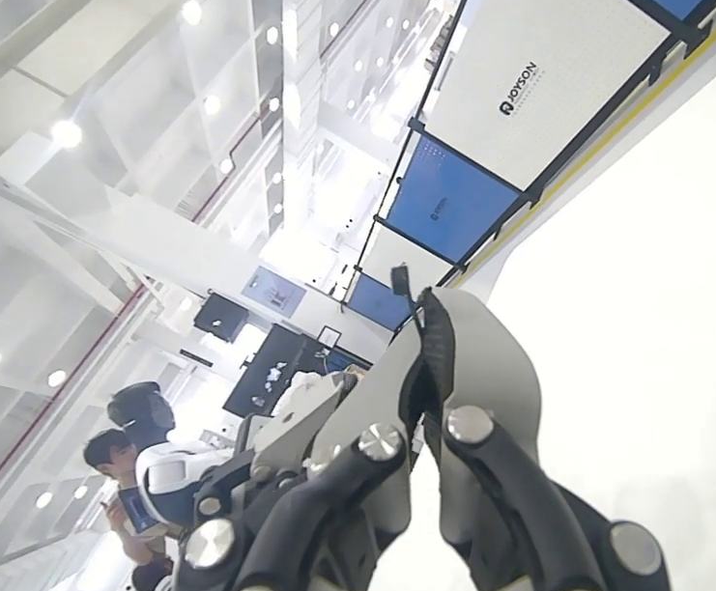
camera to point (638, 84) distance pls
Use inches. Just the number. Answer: 84.0
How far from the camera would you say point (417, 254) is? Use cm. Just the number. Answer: 431.3
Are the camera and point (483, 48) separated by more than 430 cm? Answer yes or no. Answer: No.
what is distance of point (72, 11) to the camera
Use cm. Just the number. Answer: 509.2
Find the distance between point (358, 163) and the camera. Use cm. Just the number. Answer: 684.2
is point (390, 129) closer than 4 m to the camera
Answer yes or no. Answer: No.
